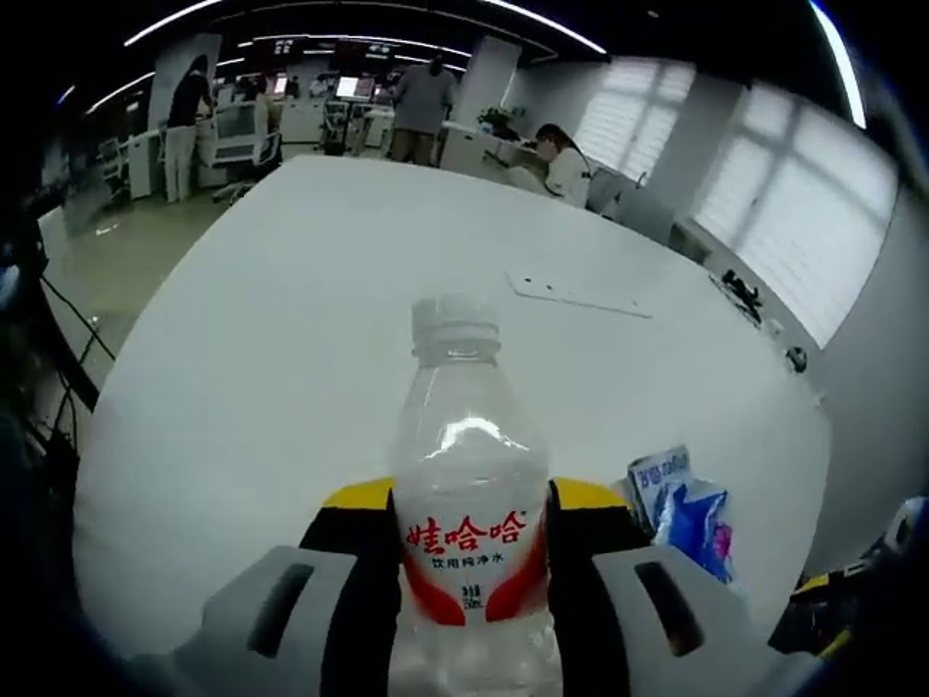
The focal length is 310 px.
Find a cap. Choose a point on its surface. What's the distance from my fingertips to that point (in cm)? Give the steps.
Where the fingertips would meet: at (468, 465), depth ~ 12.4 cm
Cap: at (443, 318), depth ~ 9.3 cm
Ahead = object depth - fingertip depth = 9.3 - 12.4 = -3.1 cm
Right of the fingertips ~ -0.7 cm
Down from the fingertips ~ -5.9 cm
Straight-line distance = sqrt(ahead**2 + right**2 + down**2) = sqrt((-3.1)**2 + (-0.7)**2 + (-5.9)**2) = 6.7 cm
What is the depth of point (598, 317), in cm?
42.0
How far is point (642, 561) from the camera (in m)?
0.050
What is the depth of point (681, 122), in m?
2.051
